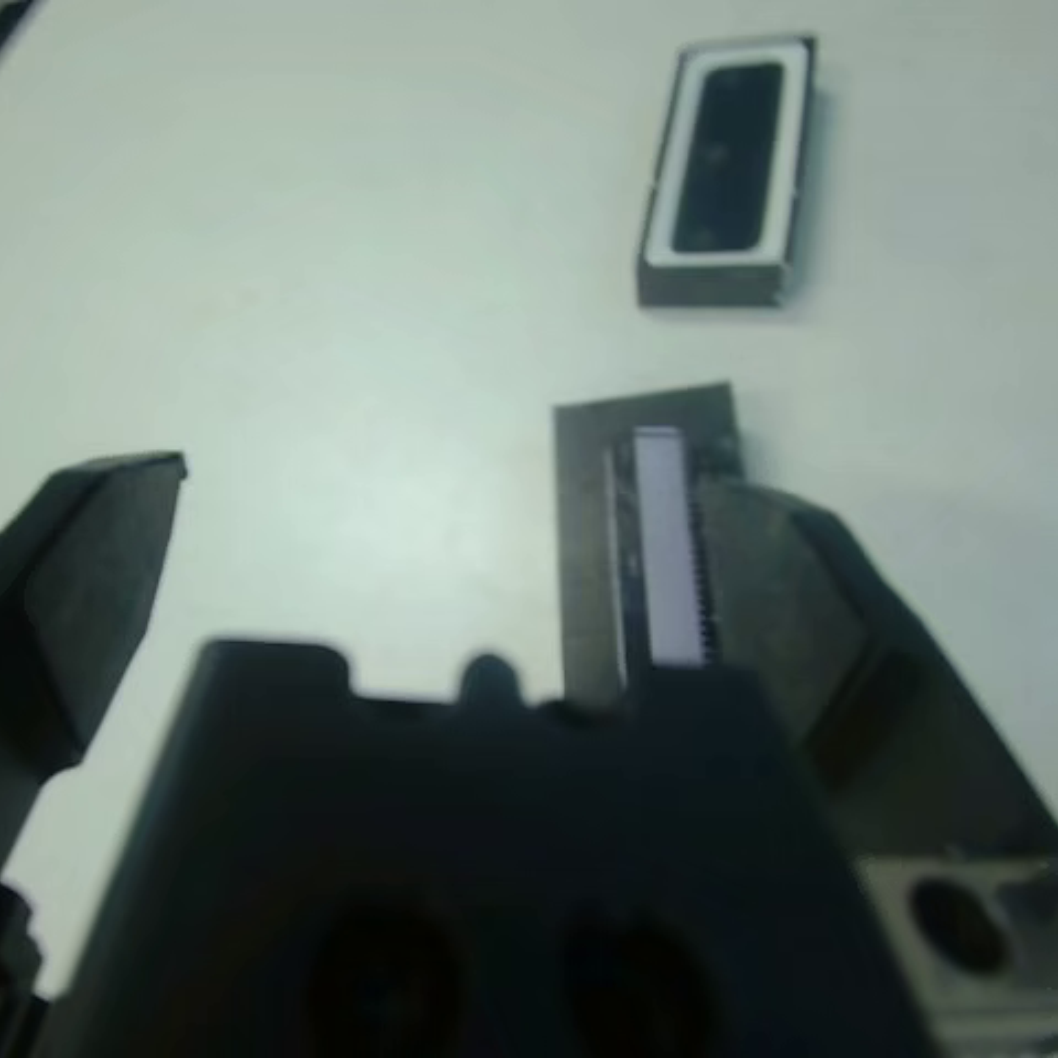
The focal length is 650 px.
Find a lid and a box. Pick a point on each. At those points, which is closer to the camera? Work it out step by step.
Lid: at (644, 521), depth ≈ 19.3 cm
Box: at (664, 210), depth ≈ 23.7 cm
Compare the depths: 19.3 < 23.7
Closer to the camera: lid
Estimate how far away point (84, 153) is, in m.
0.424
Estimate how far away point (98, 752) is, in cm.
26.5
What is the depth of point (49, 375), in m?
0.358
